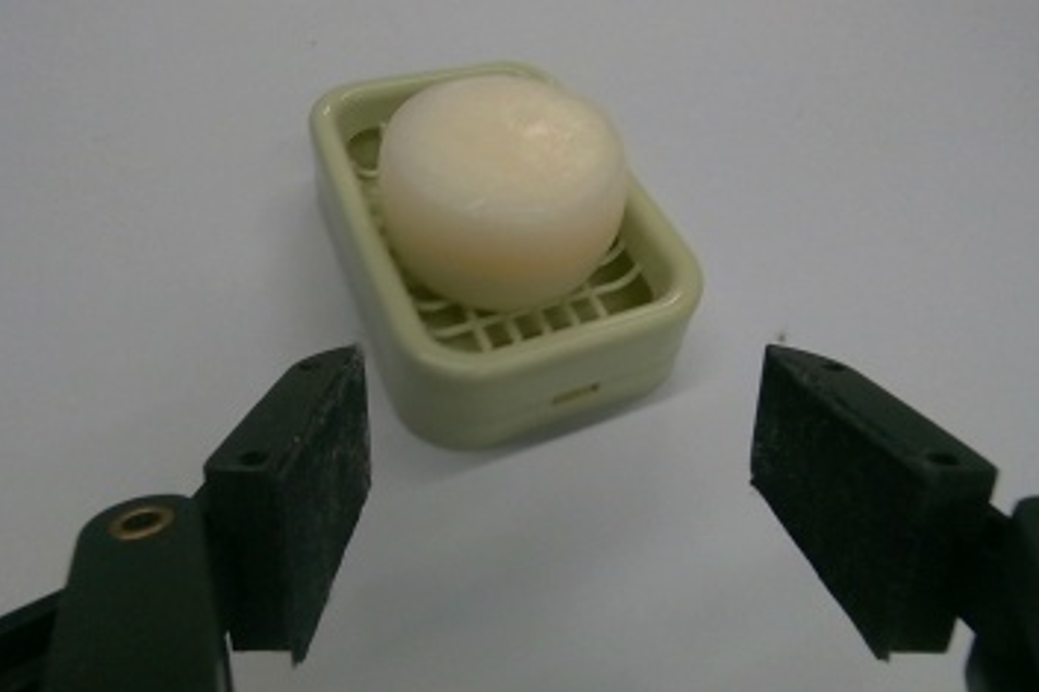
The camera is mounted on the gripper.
From the viewpoint of this photo, the soap is 6 inches away.
